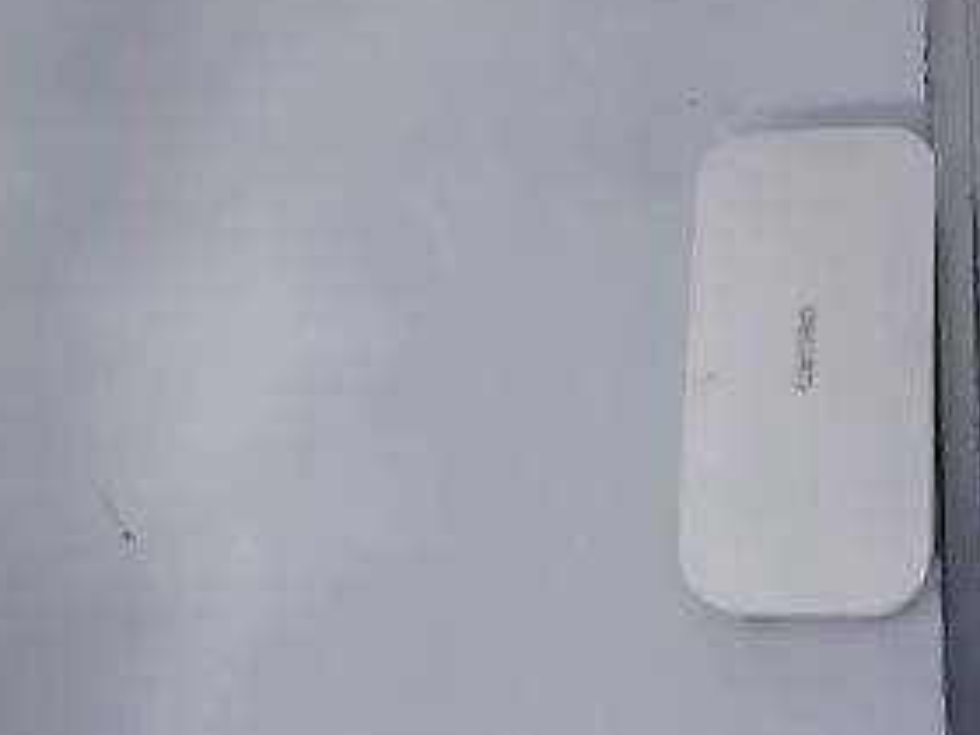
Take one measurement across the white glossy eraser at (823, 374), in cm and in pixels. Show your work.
Physical span ≈ 6.1 cm
Edge pixels: (687, 374), (932, 374)
Span in pixels = 932 - 687 = 245 px
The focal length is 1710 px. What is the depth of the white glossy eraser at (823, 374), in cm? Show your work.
Depth = focal length × physical span / span in pixels = 1710 × 6.1 / 245 = 42.6 cm
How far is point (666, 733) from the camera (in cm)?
44.1
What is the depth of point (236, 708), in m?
0.467
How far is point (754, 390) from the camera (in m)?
0.427
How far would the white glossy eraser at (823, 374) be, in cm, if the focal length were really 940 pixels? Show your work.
Depth = focal length × physical span / span in pixels = 940 × 6.1 / 245 = 23.4 cm
